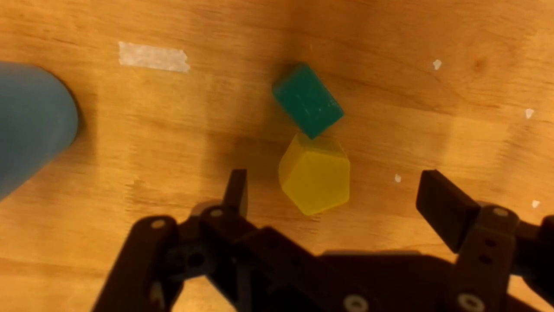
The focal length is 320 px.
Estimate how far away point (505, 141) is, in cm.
20.8
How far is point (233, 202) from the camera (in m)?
0.12
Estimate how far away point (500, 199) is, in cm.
22.1
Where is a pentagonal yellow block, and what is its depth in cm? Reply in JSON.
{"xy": [314, 166], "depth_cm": 17.0}
